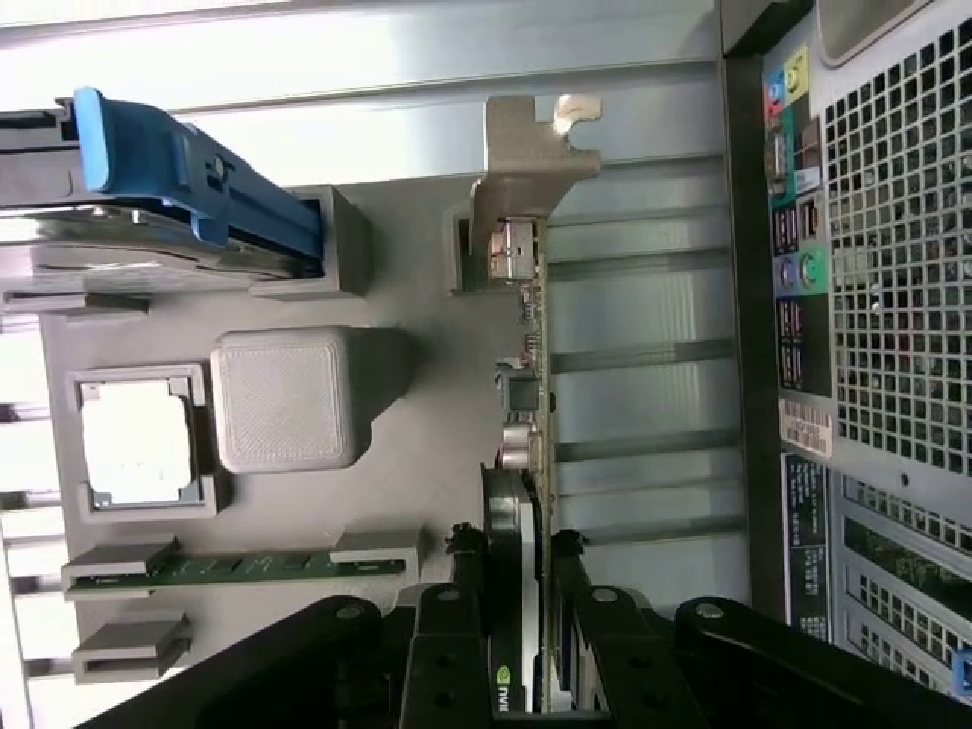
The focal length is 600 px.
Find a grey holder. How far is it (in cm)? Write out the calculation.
Pixel: (298, 394)
Edges: (308, 329), (316, 470)
Span in the image = √((316 - 308)² + (470 - 329)²) = 141 px
True span ≈ 2.8 cm
Distance from the camera = focal length · true span / span in the image = 600 · 2.8 / 141 = 11.9 cm
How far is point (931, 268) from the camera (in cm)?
15.7
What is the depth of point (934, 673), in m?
0.20
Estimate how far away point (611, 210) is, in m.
0.26
